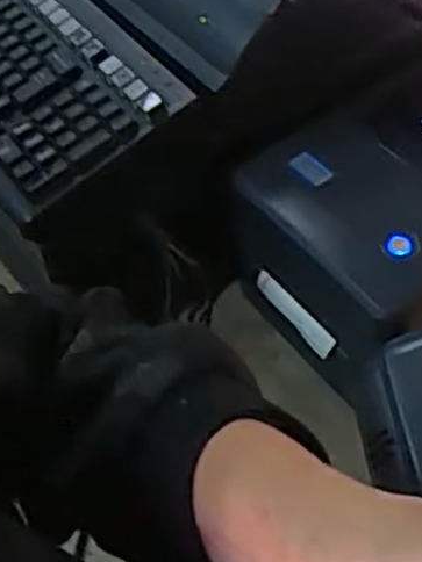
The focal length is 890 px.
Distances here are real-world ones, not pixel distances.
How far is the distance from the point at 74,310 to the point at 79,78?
313 mm

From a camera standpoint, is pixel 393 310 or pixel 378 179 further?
pixel 378 179

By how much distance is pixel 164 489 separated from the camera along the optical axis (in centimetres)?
33.0

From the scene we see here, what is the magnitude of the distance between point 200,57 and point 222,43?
0.020 metres

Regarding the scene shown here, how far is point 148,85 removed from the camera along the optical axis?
2.161ft

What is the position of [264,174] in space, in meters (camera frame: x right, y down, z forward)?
(0.040, -0.080, 0.664)

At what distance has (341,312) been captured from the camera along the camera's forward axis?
0.624 metres

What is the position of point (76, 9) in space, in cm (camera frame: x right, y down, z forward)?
(-11.0, -22.2, 72.9)

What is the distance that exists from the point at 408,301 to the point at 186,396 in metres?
0.276

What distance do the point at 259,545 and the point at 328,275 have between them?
353mm

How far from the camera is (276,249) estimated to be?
0.664 meters

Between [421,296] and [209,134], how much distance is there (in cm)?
19.9

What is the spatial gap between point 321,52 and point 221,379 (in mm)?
381

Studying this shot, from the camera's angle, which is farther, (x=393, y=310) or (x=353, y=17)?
(x=353, y=17)

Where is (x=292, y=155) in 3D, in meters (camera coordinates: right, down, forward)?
(0.062, -0.095, 0.669)

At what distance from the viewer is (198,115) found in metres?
0.650

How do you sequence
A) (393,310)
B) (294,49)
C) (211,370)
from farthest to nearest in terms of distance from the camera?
(294,49), (393,310), (211,370)

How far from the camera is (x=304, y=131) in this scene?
674 mm

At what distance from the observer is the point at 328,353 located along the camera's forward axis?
2.168ft

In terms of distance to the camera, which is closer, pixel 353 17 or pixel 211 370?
pixel 211 370

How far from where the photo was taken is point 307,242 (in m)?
0.625

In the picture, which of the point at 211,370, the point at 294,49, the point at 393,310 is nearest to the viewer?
the point at 211,370

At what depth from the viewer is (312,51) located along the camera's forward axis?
0.655 meters
